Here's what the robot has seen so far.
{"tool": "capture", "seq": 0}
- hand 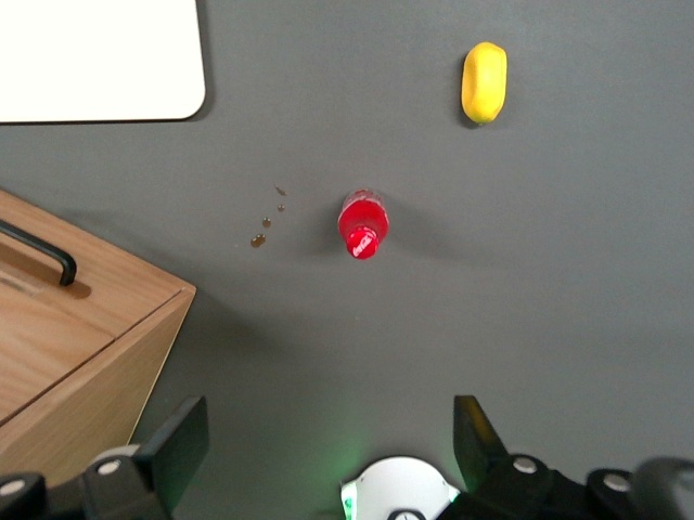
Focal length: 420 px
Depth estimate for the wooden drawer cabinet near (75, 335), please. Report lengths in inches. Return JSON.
{"result_in": 15.0}

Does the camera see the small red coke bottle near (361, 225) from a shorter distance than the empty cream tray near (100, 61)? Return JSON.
{"result": true}

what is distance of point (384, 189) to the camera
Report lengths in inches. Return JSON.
{"result_in": 20.6}

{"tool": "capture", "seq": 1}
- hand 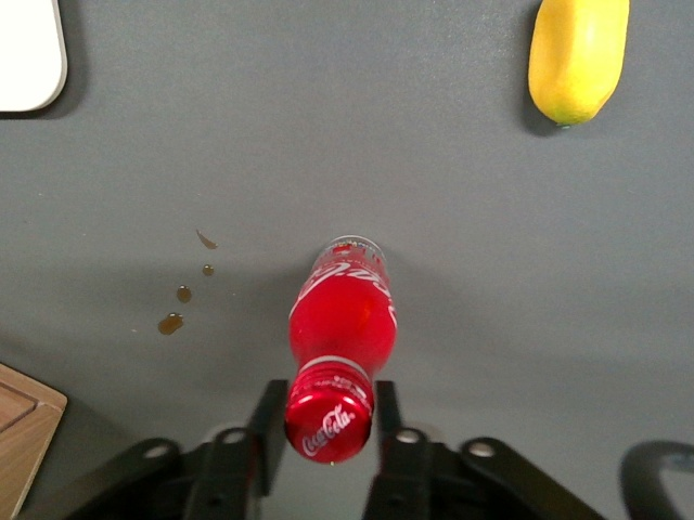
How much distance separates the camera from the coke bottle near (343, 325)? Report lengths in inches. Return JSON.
{"result_in": 6.6}

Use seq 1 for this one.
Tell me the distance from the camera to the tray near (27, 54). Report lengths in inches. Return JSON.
{"result_in": 10.6}

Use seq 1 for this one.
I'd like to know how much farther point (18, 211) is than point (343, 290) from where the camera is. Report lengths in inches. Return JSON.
{"result_in": 4.7}

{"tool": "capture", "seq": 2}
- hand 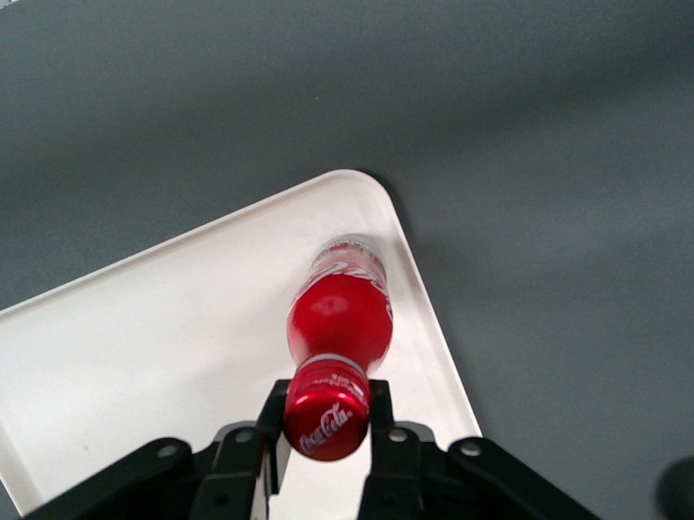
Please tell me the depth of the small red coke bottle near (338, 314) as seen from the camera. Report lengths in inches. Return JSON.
{"result_in": 6.8}

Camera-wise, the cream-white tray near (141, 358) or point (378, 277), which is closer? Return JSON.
{"result": "point (378, 277)"}

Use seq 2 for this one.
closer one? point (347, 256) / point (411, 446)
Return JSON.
{"result": "point (411, 446)"}

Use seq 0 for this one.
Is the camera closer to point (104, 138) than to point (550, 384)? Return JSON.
{"result": true}

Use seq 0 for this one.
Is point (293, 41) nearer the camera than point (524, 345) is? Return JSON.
{"result": true}

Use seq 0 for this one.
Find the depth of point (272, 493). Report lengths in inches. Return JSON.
{"result_in": 26.3}

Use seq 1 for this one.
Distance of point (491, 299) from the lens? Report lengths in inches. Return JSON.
{"result_in": 12.1}

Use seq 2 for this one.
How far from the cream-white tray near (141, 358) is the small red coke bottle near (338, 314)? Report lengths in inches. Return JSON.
{"result_in": 8.9}

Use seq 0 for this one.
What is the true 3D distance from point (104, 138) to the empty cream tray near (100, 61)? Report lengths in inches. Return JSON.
{"result_in": 3.5}

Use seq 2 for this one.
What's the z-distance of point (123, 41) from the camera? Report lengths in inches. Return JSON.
{"result_in": 11.5}

